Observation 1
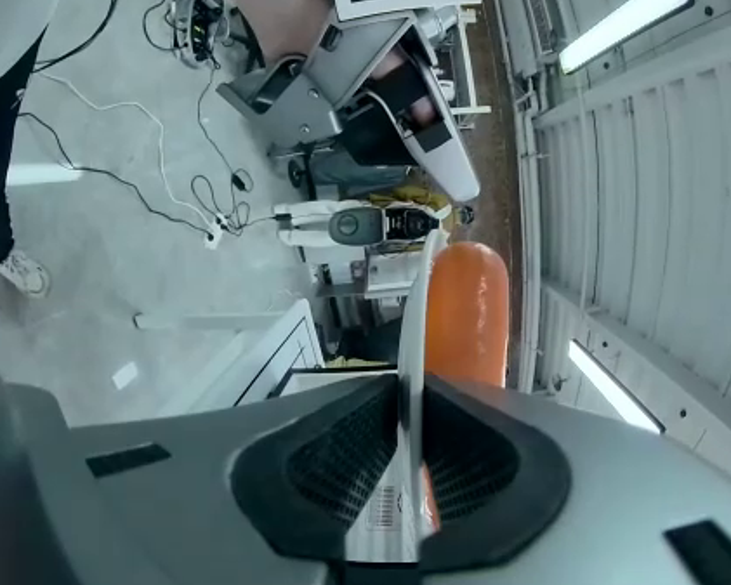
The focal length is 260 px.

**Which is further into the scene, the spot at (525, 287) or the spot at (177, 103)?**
The spot at (525, 287)

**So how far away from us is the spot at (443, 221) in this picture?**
2.04 m

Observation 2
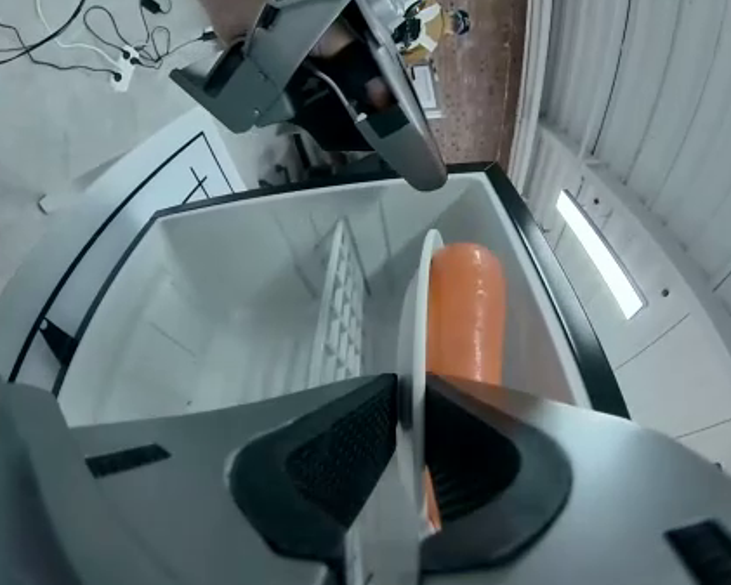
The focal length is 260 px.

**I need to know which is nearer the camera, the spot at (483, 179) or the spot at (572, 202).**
The spot at (483, 179)

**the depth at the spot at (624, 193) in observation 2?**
1.26 m

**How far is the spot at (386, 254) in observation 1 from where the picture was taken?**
2.46 m

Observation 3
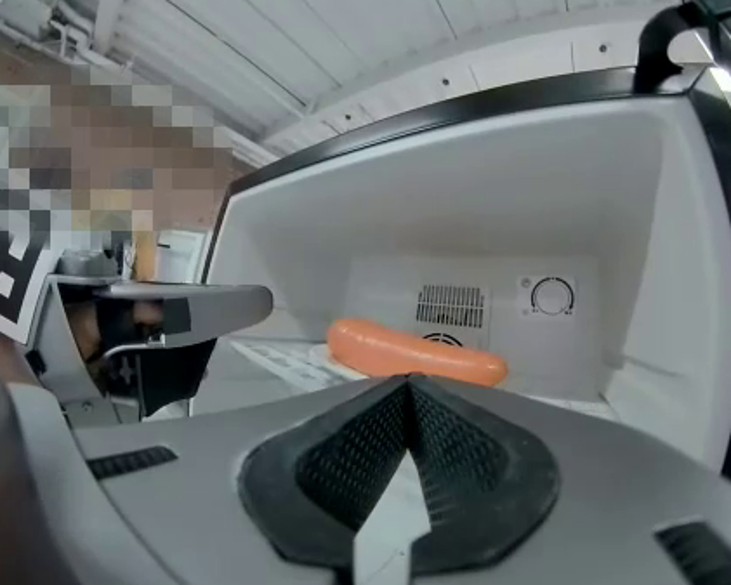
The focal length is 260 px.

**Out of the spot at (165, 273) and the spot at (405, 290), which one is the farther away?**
The spot at (165, 273)

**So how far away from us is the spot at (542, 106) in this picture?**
0.08 m

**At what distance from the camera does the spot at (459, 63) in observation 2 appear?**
1.81 m

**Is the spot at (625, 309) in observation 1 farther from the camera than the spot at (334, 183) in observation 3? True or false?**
True

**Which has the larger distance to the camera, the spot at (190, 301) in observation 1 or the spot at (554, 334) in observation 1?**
The spot at (554, 334) in observation 1

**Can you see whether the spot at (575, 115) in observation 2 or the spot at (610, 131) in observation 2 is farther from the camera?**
The spot at (575, 115) in observation 2

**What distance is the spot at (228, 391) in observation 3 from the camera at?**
0.27 m

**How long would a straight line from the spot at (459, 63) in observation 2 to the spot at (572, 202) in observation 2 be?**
1.70 m

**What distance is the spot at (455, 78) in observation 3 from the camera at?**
1.47 m

